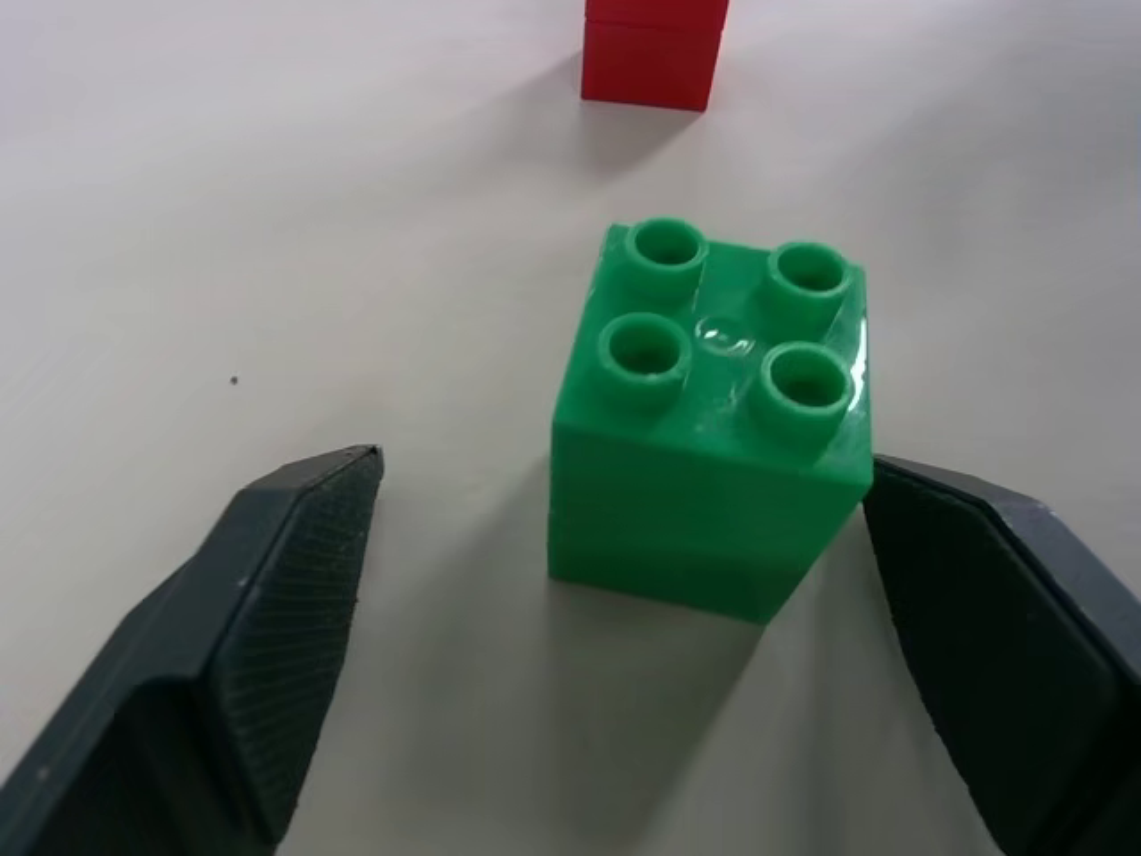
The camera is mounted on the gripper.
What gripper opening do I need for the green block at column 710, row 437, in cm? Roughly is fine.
approximately 3 cm
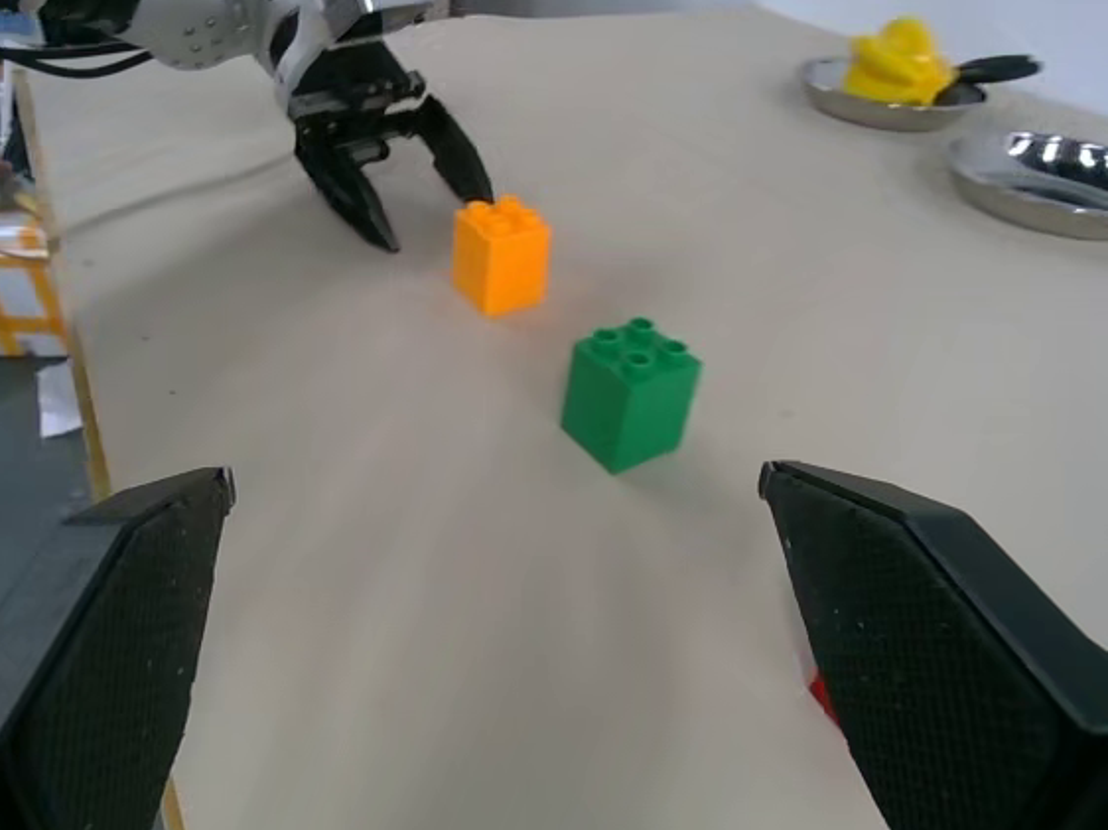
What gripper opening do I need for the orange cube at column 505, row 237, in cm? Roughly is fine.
approximately 4 cm
